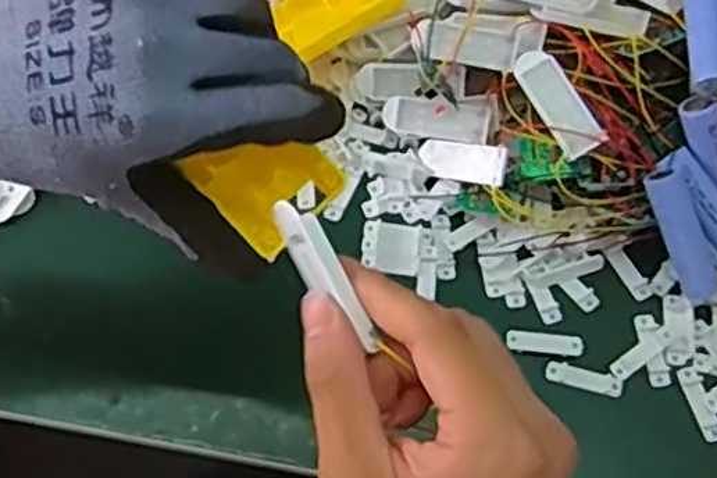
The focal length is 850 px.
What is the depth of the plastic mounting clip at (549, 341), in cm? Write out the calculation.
Endpoints: (505, 340), (584, 347)
Actual span ≈ 4.0 cm
Span in pixels = √((584 − 505)² + (347 − 340)²) = 79 px
Distance = focal length × actual span ÷ span in pixels = 850 × 4.0 ÷ 79 = 43.0 cm
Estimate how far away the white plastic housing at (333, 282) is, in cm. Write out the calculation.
Endpoints: (284, 200), (365, 351)
Actual span ≈ 5.7 cm
Span in pixels = √((365 − 284)² + (351 − 200)²) = 171 px
Distance = focal length × actual span ÷ span in pixels = 850 × 5.7 ÷ 171 = 28.3 cm
